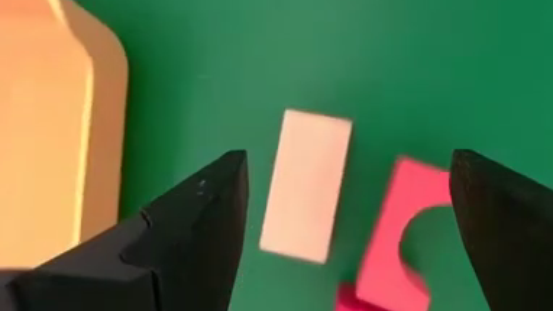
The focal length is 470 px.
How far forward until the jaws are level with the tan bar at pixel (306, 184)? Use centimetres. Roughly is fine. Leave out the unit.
9
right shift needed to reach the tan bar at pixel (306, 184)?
no
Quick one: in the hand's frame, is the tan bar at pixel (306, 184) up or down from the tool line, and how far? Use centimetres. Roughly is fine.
down: 6
